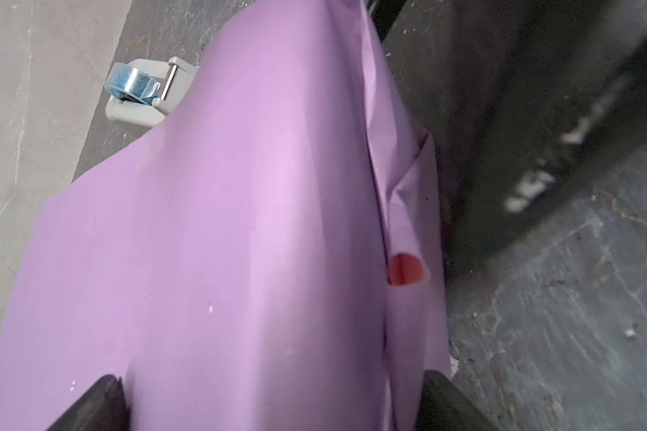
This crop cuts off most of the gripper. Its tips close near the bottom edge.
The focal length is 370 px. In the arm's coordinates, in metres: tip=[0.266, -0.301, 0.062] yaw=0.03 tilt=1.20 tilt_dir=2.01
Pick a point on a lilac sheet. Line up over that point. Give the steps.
Lilac sheet: at (203, 275)
Spot straight below the gripper: (267, 404)
Error right in the picture ≈ 0.013 m (as if seen from straight overhead; perspective puts the point's pixel left of the landing spot)
Error up in the picture ≈ 0.021 m
Picture right, in the arm's axes = (cos(yaw), sin(yaw)) = (cos(0.03), sin(0.03)) = (1.000, 0.030)
Picture up, in the arm's axes = (-sin(yaw), cos(yaw)) = (-0.030, 1.000)
Move = error right × picture right + error up × picture up = 0.013 × (1.000, 0.030) + 0.021 × (-0.030, 1.000) = (0.012, 0.021) m
Target = tip + move = (0.266, -0.301) + (0.012, 0.021) = (0.278, -0.280) m
Distance to move = √(0.012² + 0.021²) = 0.024 m
Lined up before moving (within 0.02 m)? 0.024 ≥ 0.02, so no
